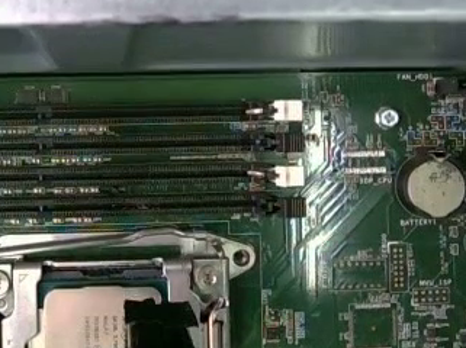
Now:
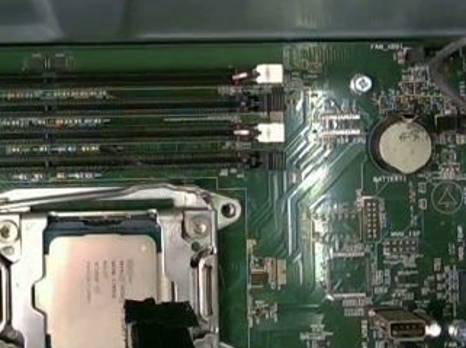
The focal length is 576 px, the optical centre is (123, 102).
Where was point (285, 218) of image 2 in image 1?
[303, 266]
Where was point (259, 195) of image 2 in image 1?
[274, 240]
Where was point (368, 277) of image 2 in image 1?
[394, 330]
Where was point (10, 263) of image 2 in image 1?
[2, 317]
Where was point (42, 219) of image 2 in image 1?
[36, 269]
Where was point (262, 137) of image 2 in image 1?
[279, 180]
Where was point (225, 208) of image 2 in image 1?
[238, 255]
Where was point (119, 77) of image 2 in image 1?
[121, 112]
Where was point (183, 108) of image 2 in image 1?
[192, 145]
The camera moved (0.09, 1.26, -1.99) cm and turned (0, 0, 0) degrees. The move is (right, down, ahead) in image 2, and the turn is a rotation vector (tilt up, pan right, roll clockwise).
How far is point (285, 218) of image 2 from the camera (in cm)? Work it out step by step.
In image 1: (303, 266)
Lens distortion: small
With the camera's turn undone = (303, 266) rotated by (0, 0, 0) degrees = (303, 266)
Disparity in y = 266 - 218 = 48 px
Pixels from centre = 266 - 102 = 164 px
Depth = (focal length * move down - pixels from centre * move ahead) / disparity = (576 * 1.26 - 164 * (-1.99)) / 48 = (725.76 - (-326.36)) / 48 = 1052.12 / 48 = 21.9 cm
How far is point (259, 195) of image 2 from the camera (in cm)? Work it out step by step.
In image 1: (274, 240)
Lens distortion: small
With the camera's turn undone = (274, 240) rotated by (0, 0, 0) degrees = (274, 240)
Disparity in y = 240 - 195 = 45 px
Pixels from centre = 240 - 102 = 138 px
Depth = (focal length * move down - pixels from centre * move ahead) / disparity = (576 * 1.26 - 138 * (-1.99)) / 45 = (725.76 - (-274.62)) / 45 = 1000.38 / 45 = 22.2 cm
